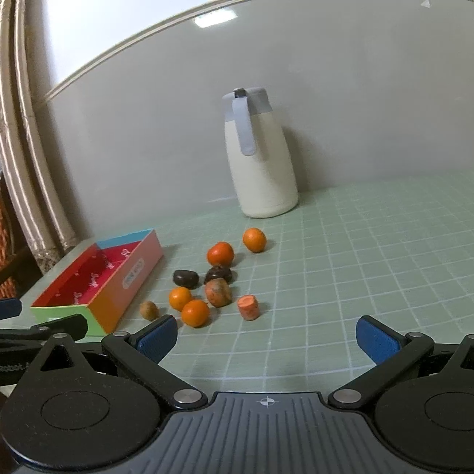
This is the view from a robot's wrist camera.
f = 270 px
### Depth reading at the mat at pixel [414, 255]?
around 32.2 cm

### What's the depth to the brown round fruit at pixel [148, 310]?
around 31.9 cm

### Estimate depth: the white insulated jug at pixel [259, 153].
around 47.7 cm

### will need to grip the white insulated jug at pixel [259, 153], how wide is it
around 12.0 cm

